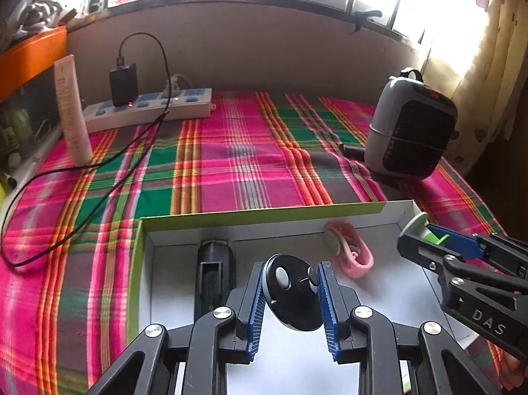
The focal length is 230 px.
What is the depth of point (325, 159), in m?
0.284
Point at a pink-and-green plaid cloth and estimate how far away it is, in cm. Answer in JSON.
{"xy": [263, 151], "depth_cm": 27.2}
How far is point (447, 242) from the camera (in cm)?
15.5
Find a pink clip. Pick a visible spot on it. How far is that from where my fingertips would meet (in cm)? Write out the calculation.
Where the fingertips would meet: pixel (290, 269), depth ≈ 13.1 cm
Pink clip: pixel (352, 253), depth ≈ 17.4 cm
Forward = object depth − fingertip depth = 17.4 − 13.1 = 4.3 cm
Right of the fingertips ≈ 4.8 cm
Down from the fingertips ≈ -0.1 cm
Distance = √(forward² + right² + down²) = √(4.3² + 4.8² + (-0.1)²) = 6.4 cm
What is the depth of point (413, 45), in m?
0.478
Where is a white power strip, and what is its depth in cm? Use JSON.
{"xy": [193, 103], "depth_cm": 29.6}
